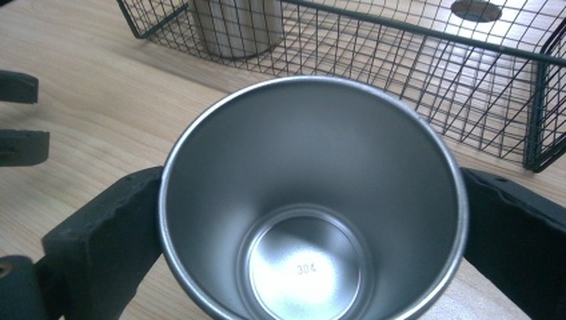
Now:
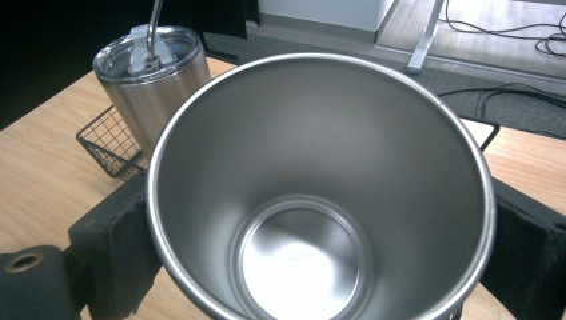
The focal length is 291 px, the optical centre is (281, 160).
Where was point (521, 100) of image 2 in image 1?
hidden
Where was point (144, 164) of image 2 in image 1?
[174, 29]
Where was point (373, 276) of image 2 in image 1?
moved
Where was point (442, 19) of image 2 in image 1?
out of view
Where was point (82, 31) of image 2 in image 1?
out of view
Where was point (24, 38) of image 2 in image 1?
out of view
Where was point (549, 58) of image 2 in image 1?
out of view
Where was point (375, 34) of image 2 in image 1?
out of view
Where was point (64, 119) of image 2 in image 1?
out of view
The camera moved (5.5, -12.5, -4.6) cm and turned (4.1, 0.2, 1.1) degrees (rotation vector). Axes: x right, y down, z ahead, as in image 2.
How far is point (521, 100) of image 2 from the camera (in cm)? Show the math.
Match in image 1: hidden, so can't triangulate
Depth ≈ 133.1 cm
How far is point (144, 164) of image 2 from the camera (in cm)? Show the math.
Match in image 1: (174, 29)
Lens distortion: small
Corrected for the turn = (174, 29) rotated by (-4.1, -0.2, -1.1) degrees = (174, 55)
Parallax in y = 55 − 164 = -109 px
Pixels from centre = 55 − 160 = -105 px
Depth = (focal length × move down − pixels from centre × move ahead) / parallax = (291 × (-12.5) − (-105) × (-4.6)) / (-109) = (-3637.5 − 483) / (-109) = -4120.5 / (-109) = 37.8 cm
